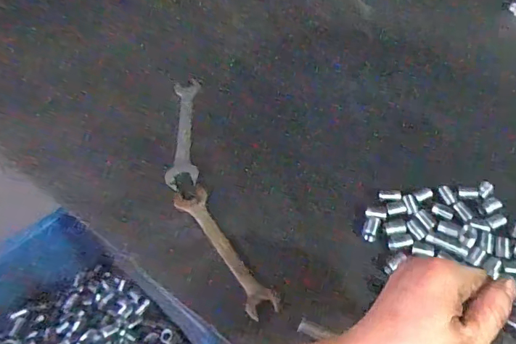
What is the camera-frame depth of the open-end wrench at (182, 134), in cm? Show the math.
Opposite edges: (179, 83), (176, 191)
True span across the line of sight: about 14.1 cm
Span in pixels = sqrt((179 - 176)^2 + (191 - 83)^2) = 108 px
Focal length: about 440 px
Distance = focal length * true span / span in pixels = 440 * 14.1 / 108 = 57.4 cm
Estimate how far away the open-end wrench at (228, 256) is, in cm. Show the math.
Opposite edges: (195, 188), (278, 311)
True span across the line of sight: about 16.1 cm
Span in pixels = sqrt((278 - 195)^2 + (311 - 188)^2) = 148 px
Distance = focal length * true span / span in pixels = 440 * 16.1 / 148 = 47.9 cm
